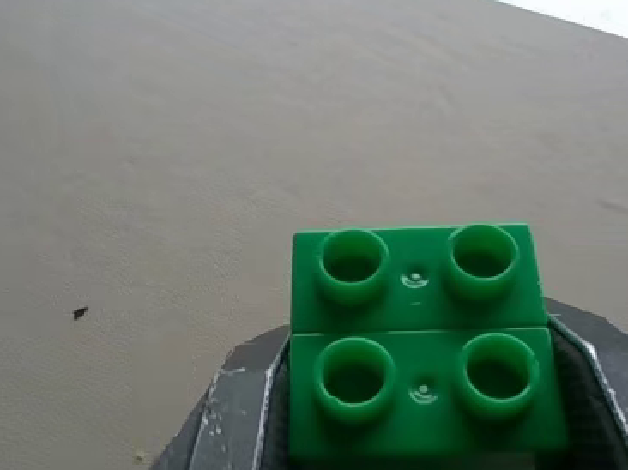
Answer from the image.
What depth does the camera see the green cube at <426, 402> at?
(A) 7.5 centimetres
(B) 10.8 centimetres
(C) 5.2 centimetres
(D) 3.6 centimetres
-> A
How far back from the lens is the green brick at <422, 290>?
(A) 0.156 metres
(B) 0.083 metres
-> B
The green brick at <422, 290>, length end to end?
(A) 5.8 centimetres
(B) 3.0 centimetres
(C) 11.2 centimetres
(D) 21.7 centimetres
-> B
